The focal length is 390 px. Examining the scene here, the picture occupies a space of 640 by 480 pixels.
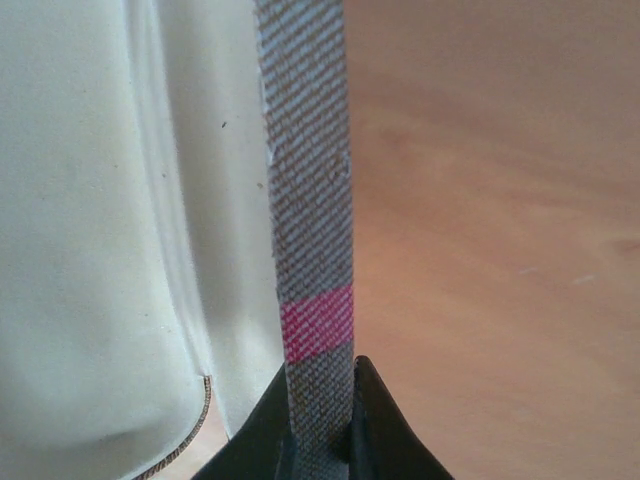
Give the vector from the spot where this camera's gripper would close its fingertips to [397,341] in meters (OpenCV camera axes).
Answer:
(0.042, 0.025, 0.121)

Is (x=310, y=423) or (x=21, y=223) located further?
(x=21, y=223)

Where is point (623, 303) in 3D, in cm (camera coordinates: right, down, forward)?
(18.1, 3.9, 23.0)

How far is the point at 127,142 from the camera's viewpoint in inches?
7.62

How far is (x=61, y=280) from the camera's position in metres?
0.194

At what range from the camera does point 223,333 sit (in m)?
0.206

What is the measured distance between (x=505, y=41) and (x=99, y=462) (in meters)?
0.309

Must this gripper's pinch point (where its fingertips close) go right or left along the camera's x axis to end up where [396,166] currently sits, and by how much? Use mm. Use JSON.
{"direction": "right", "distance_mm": 39}

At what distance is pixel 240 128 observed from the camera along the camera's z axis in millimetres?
197

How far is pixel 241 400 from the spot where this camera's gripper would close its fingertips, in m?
0.135

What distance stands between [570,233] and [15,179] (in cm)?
29.2

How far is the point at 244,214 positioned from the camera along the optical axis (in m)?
0.201

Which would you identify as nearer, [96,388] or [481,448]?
[96,388]

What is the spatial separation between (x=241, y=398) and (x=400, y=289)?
10.4 centimetres

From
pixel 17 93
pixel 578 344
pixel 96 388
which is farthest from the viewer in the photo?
pixel 578 344

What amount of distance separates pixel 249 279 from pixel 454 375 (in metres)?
0.129

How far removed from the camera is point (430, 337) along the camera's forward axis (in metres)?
0.219

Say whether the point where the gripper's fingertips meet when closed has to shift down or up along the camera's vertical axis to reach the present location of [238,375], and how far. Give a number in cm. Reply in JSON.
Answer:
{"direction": "down", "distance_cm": 4.1}

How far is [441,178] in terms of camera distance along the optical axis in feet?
0.688

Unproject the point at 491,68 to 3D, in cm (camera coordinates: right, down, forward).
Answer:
(9.1, -9.0, 20.6)

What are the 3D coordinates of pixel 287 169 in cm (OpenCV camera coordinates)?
(-0.5, -1.1, 6.1)

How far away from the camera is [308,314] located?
0.215ft

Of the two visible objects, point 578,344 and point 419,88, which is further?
point 578,344

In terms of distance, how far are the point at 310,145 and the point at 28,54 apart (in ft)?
0.636

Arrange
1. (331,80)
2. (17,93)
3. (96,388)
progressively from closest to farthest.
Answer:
(331,80) → (17,93) → (96,388)

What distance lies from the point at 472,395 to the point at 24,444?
0.237 meters

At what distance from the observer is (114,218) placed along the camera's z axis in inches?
7.71
